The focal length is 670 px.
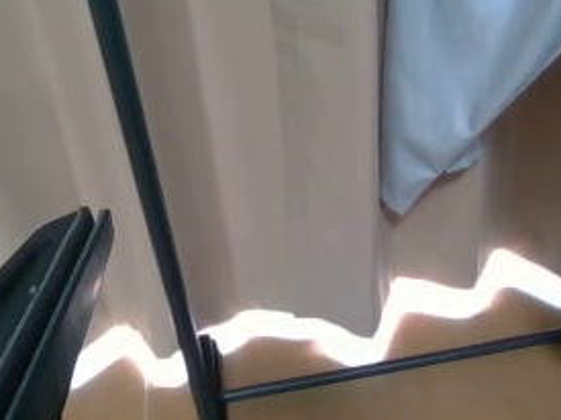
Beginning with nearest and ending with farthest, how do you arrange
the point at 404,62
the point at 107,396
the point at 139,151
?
the point at 139,151 → the point at 404,62 → the point at 107,396

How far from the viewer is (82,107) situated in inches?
29.98

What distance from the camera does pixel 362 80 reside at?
0.728m

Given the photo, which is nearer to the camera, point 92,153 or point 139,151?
point 139,151

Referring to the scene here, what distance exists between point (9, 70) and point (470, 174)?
0.574 metres

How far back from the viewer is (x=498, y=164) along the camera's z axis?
34.88 inches

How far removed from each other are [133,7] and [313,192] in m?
0.304

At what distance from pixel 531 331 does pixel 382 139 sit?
1.338 ft

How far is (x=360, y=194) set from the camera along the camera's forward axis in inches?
32.41

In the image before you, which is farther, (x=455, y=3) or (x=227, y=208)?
(x=227, y=208)

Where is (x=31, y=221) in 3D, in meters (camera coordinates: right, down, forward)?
(-0.312, 0.015, 0.848)

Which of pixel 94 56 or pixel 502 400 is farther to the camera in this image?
pixel 502 400

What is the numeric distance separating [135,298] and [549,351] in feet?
2.007

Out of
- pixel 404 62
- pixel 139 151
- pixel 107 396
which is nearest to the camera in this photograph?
pixel 139 151

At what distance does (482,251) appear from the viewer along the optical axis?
1004 mm

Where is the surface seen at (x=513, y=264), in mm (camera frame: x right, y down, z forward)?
(363, 84, 1028)

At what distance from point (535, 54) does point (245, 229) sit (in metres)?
0.463

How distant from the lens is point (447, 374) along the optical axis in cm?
95.2

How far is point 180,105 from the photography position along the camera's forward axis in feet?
2.702

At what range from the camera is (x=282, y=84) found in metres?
0.791

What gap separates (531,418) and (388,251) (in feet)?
0.987

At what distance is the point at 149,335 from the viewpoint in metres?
0.999

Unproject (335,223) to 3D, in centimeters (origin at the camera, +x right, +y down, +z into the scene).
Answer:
(7.2, 1.7, 86.6)
